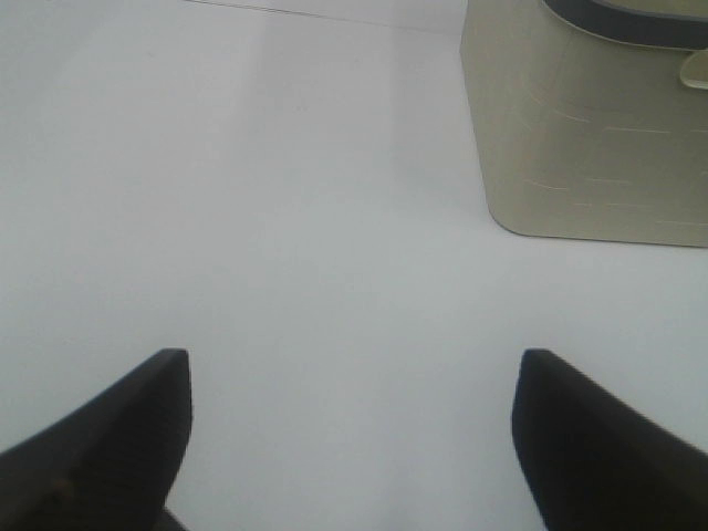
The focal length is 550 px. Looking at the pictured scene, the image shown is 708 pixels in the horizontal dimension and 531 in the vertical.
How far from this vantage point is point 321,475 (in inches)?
12.58

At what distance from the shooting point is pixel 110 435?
0.268ft

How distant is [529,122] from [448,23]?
33.4cm

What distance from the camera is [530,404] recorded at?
0.109m

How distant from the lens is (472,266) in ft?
1.398

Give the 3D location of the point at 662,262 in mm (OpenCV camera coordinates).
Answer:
(244, 13, 443)

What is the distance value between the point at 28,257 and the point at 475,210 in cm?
34.3

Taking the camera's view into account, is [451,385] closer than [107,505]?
No

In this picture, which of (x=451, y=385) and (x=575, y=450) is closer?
(x=575, y=450)

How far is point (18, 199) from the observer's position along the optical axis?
1.426 feet

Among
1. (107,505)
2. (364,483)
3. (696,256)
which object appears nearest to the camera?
(107,505)

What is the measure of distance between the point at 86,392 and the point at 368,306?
18.7 cm

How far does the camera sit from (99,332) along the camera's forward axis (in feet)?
1.201

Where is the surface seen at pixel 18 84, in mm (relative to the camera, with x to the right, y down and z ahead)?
(-313, -151, 521)

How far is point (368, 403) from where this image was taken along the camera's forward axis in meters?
0.349

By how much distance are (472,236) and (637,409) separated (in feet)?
0.547

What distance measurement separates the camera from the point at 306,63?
57.8 centimetres

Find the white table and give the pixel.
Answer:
[278,221]
